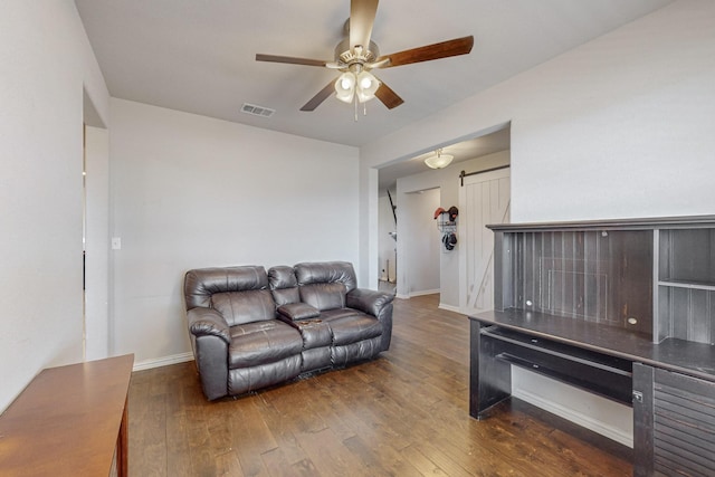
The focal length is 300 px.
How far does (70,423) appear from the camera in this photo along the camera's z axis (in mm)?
875

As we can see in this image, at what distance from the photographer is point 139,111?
3064 millimetres

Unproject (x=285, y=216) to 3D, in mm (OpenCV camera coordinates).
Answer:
(-964, -299, 3959)

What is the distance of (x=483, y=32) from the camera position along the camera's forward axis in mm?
2010

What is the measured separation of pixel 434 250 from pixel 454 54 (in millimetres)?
5643

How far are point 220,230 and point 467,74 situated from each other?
303cm

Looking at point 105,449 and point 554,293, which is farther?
point 554,293

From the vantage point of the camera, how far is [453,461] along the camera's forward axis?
1.75 m

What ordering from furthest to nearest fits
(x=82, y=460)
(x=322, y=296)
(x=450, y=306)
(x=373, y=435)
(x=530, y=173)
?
1. (x=450, y=306)
2. (x=322, y=296)
3. (x=530, y=173)
4. (x=373, y=435)
5. (x=82, y=460)

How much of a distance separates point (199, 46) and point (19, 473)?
2.44 meters

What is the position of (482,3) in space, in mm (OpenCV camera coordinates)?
(740, -1393, 1758)

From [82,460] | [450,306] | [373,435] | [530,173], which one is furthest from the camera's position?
[450,306]

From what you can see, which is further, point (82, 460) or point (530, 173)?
point (530, 173)

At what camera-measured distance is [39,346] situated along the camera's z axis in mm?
1222

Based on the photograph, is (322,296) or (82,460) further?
(322,296)

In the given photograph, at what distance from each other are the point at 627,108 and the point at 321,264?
3.18 m

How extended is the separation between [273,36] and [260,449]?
107 inches

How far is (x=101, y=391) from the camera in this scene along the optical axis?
3.50 feet

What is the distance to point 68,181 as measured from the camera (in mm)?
1610

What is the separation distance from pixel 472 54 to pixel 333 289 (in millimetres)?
2751

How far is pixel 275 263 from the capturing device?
12.7 ft

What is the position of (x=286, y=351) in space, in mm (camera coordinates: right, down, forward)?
(-618, 983, 2578)

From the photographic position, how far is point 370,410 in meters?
2.29
